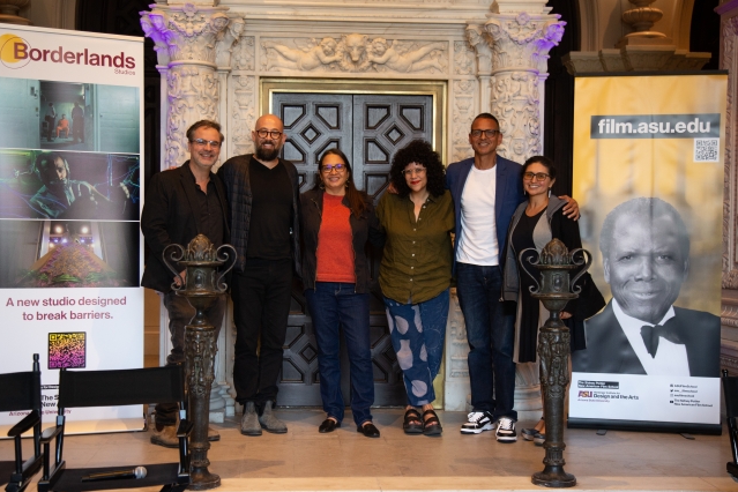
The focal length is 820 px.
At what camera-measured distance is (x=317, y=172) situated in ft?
18.6

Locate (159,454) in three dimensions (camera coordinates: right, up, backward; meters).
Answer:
(-1.15, -1.15, -4.52)

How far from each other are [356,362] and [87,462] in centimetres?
167

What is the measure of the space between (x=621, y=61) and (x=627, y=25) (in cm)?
50

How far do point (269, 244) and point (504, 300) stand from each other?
4.75 feet

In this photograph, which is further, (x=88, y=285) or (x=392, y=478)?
(x=88, y=285)

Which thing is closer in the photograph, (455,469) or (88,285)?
(455,469)

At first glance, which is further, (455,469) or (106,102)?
(106,102)

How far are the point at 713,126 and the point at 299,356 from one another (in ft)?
10.2

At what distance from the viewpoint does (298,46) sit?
5.66 metres

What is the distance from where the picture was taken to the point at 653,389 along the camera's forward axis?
5.15 meters

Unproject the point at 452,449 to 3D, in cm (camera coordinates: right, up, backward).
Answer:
(47, -115, -462)

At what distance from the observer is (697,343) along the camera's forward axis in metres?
5.13

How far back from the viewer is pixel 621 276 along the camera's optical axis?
5.18 meters

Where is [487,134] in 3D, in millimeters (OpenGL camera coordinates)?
(717, 671, -4958)

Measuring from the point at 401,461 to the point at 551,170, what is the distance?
1874 millimetres

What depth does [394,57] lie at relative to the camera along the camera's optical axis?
567 cm

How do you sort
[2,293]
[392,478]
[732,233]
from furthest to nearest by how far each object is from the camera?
[732,233], [2,293], [392,478]

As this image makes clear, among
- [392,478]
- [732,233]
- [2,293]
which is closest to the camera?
[392,478]

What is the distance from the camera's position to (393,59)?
18.6ft

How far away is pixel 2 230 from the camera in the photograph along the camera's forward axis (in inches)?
191

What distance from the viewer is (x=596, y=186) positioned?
5184mm

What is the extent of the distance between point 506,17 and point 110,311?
10.4ft
